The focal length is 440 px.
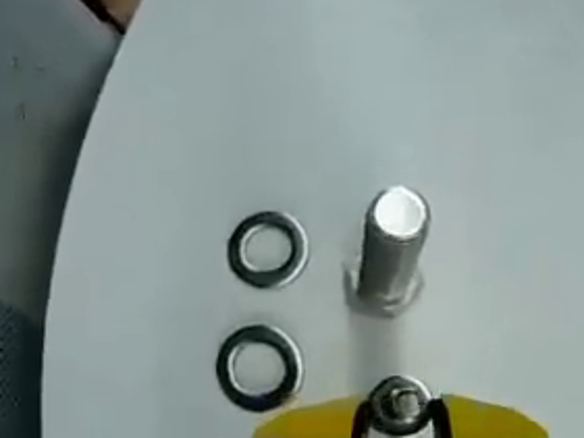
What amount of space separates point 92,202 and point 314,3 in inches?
7.52

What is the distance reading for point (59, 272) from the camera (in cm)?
20.1

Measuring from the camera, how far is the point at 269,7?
277 mm

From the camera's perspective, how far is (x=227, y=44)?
0.26 meters

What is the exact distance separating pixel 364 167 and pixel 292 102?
0.188 ft

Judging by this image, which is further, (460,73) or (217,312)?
(460,73)

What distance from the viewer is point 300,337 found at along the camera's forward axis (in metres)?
0.17

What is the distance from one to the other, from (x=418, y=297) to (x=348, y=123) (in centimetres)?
9.8

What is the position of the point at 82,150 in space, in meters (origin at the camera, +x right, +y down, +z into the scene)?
(-0.125, -0.038, 0.236)

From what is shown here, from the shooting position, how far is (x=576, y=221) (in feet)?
0.60

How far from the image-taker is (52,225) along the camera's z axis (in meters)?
0.24

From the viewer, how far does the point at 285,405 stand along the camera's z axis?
0.16 m

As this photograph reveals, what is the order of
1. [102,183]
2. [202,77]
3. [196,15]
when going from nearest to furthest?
[102,183] → [202,77] → [196,15]

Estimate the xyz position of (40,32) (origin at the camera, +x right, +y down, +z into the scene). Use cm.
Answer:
(-16.7, -11.3, 22.9)

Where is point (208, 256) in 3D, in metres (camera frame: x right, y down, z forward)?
(-0.038, 0.017, 0.196)

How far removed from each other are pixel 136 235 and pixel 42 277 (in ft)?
0.25

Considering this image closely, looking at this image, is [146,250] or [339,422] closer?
[339,422]

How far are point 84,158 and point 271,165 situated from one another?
0.11 meters

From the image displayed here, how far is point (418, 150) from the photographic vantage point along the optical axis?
210 millimetres

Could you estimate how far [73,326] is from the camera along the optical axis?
0.19 metres

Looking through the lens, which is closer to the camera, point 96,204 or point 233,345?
point 233,345

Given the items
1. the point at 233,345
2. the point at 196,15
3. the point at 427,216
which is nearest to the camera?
the point at 427,216

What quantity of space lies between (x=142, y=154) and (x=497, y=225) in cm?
18.5
